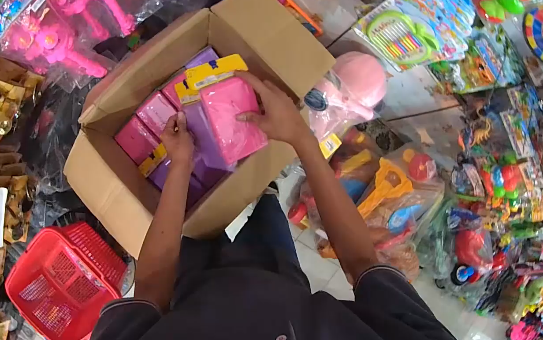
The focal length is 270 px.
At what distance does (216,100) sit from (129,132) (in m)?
0.414

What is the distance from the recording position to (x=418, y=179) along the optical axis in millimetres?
1072

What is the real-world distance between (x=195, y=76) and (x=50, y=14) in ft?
1.105

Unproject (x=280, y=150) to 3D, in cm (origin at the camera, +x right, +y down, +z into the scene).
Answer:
(2.3, -5.1, 71.6)

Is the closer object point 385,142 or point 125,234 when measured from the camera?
point 125,234

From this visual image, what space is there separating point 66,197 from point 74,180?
1.673ft

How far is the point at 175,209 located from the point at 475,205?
1.488m

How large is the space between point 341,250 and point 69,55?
0.698 m

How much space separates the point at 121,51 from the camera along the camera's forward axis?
1.179m

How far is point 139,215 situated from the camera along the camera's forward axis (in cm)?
56.2

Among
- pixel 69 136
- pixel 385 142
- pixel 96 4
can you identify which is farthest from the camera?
pixel 385 142

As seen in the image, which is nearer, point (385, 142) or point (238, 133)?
point (238, 133)

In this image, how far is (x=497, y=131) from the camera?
73.0cm

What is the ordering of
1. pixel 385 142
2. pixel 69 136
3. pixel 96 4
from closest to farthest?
1. pixel 96 4
2. pixel 69 136
3. pixel 385 142

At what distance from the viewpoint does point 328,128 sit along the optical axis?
0.934 m

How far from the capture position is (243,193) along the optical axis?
26.20 inches

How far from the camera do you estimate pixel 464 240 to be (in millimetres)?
1446

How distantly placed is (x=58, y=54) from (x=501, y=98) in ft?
4.251

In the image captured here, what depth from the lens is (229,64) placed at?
502 mm

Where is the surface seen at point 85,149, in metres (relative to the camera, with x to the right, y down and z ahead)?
(-0.437, -0.036, 0.529)

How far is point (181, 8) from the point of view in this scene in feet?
2.612

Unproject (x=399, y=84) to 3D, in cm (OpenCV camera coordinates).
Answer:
(65.5, -41.7, 122.0)

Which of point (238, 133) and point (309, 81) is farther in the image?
point (309, 81)
